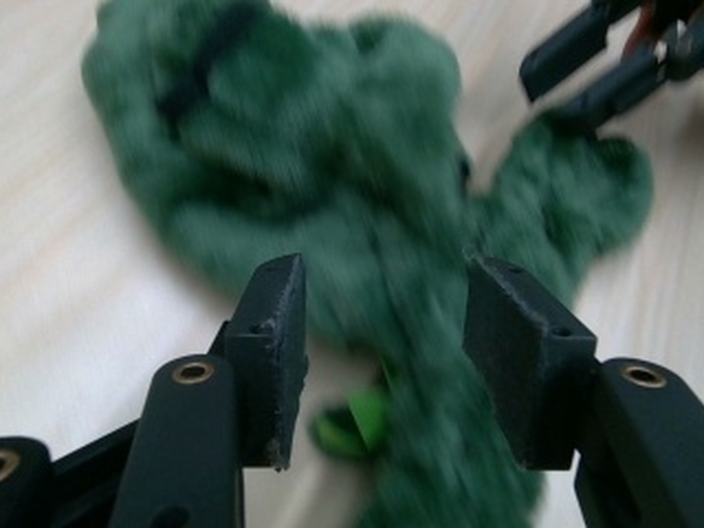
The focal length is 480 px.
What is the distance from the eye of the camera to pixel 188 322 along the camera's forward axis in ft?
0.557

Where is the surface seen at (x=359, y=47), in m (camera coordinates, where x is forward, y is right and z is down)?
(0.181, 0.003, -0.082)

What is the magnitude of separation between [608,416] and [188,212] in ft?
0.495

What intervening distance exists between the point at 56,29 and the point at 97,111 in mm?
86

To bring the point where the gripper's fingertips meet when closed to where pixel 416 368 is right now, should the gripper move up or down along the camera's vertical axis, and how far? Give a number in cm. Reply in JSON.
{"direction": "down", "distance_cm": 2.5}

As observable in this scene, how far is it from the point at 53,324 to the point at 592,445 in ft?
0.539

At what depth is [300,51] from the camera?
0.171 meters

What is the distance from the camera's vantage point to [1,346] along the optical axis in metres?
0.154

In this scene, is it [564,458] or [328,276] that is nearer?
[564,458]

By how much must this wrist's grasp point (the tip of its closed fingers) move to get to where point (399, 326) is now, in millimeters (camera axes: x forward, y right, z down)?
(47, 8, 13)

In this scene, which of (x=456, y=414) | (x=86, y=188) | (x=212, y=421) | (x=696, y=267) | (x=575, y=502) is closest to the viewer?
(x=212, y=421)

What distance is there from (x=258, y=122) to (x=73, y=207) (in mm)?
82

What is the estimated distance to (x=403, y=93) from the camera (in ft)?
0.541

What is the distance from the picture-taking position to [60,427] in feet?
0.477

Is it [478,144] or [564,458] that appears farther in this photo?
[478,144]

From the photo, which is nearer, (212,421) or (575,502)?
(212,421)

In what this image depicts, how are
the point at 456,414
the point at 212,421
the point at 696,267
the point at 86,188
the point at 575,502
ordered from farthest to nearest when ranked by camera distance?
the point at 696,267 > the point at 86,188 > the point at 575,502 > the point at 456,414 > the point at 212,421

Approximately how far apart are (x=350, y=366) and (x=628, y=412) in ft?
0.388

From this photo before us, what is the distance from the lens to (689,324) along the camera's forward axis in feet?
0.685

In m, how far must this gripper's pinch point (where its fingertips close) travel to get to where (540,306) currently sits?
0.041

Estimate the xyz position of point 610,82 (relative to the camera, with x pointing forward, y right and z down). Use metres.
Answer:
(0.181, 0.098, -0.069)

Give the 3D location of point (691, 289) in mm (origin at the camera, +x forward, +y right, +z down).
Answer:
(219, 156, 12)

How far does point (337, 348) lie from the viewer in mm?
175

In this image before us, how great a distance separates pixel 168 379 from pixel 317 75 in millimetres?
133

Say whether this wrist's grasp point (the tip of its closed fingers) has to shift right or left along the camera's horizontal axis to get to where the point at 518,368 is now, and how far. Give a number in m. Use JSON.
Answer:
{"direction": "right", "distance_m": 0.020}

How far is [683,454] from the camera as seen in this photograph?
0.054m

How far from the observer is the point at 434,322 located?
155mm
